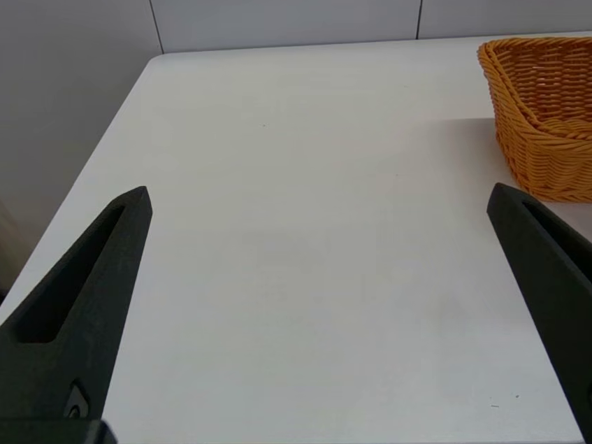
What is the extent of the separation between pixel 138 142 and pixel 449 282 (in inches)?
14.55

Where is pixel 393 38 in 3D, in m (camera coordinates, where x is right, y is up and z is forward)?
(0.152, 0.288, 0.705)

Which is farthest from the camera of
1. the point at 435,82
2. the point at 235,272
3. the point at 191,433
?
the point at 435,82

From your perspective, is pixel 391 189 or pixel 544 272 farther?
pixel 391 189

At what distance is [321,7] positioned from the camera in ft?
2.19

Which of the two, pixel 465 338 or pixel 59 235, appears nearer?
pixel 465 338

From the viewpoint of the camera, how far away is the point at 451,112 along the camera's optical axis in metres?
0.54

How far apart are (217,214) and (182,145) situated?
0.13 m

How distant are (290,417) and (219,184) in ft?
0.81

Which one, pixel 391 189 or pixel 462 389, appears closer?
pixel 462 389

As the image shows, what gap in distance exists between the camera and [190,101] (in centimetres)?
58.2

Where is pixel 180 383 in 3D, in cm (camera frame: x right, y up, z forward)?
(-7.6, -10.6, 29.6)

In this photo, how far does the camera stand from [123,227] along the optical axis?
0.331 feet

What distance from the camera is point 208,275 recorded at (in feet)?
1.20

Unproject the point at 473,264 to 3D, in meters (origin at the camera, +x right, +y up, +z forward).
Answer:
(0.142, -0.034, 0.361)

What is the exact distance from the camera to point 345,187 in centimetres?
43.9

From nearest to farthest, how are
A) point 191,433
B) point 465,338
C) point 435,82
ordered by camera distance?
point 191,433, point 465,338, point 435,82

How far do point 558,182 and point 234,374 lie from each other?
1.010ft

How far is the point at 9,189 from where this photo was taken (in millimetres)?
886

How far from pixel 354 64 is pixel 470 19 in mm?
208

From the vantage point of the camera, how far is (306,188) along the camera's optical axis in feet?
1.45

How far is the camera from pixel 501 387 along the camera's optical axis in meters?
0.28

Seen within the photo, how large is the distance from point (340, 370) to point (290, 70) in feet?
1.52
